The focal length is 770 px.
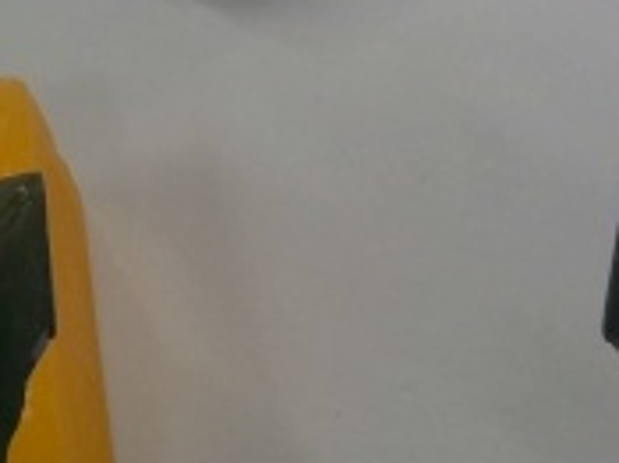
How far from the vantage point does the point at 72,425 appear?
17.5 cm

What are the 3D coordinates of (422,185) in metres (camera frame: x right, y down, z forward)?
(0.035, -0.015, 0.242)

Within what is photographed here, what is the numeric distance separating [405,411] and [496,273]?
4.9cm

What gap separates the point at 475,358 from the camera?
220mm

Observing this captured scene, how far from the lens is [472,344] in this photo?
0.222 meters

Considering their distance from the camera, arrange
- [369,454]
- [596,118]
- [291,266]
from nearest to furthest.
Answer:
[369,454]
[291,266]
[596,118]

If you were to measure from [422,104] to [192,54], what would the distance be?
0.081 meters

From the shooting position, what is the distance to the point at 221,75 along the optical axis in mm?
260

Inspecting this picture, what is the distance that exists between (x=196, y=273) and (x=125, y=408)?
4.3 centimetres

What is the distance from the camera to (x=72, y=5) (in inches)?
10.75

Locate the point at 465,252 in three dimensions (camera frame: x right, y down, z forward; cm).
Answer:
(4.6, 0.6, 23.3)

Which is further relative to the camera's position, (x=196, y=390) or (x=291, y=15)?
(x=291, y=15)

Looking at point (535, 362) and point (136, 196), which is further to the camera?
point (136, 196)

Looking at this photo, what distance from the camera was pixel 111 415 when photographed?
0.212m

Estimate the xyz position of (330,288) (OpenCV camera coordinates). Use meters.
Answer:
(0.006, 0.016, 0.228)

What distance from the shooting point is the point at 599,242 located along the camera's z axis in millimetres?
235

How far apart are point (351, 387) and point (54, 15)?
0.169m

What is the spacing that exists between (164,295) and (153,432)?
0.039m

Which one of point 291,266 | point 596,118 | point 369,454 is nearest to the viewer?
point 369,454

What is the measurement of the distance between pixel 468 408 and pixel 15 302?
15.7cm

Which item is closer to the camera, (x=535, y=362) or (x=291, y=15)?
(x=535, y=362)

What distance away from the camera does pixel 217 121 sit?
25.2 cm

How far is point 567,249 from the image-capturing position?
0.767 feet
